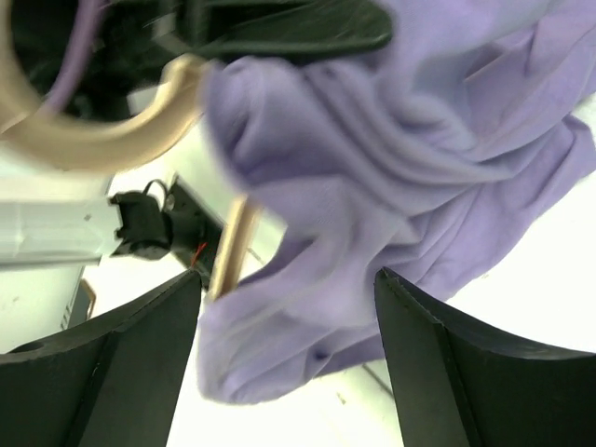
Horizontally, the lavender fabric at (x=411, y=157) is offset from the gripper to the right.
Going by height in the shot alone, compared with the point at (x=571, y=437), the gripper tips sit higher.
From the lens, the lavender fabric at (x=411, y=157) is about 7in away.
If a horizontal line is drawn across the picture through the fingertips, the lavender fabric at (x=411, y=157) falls above it.
